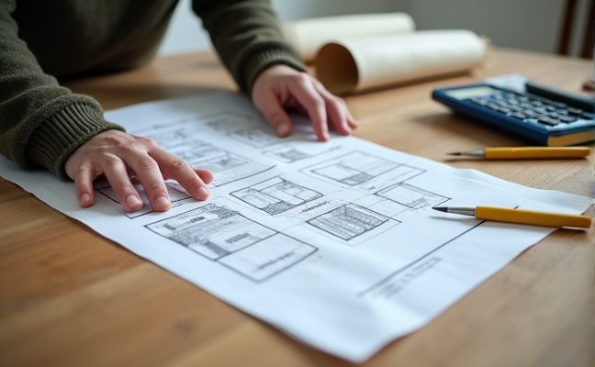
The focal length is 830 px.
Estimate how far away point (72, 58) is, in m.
1.24
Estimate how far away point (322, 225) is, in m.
0.80
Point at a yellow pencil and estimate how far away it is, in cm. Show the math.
Position in the image: (528, 152)
Opposite edges: (451, 154), (590, 150)
Size in pixels = √((590 − 451)² + (154 − 150)²) = 139 px
Actual size ≈ 16.2 cm
Depth = focal length × actual size ÷ size in pixels = 830 × 16.2 ÷ 139 = 96.7 cm
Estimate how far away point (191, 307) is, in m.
0.70
